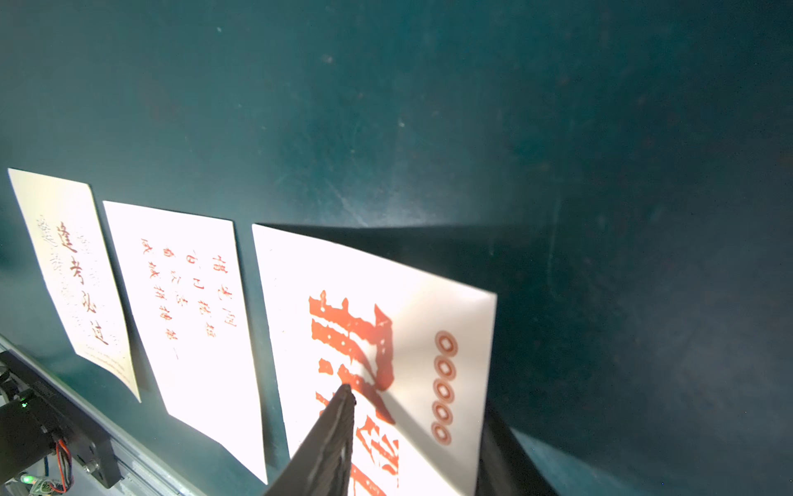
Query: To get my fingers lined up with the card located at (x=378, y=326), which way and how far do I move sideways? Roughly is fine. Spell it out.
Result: eight millimetres to the left
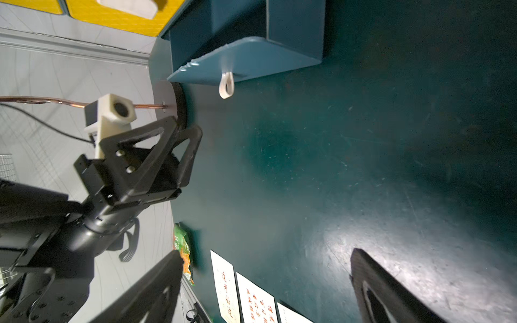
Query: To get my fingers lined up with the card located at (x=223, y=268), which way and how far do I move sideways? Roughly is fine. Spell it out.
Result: seventy-six millimetres to the left
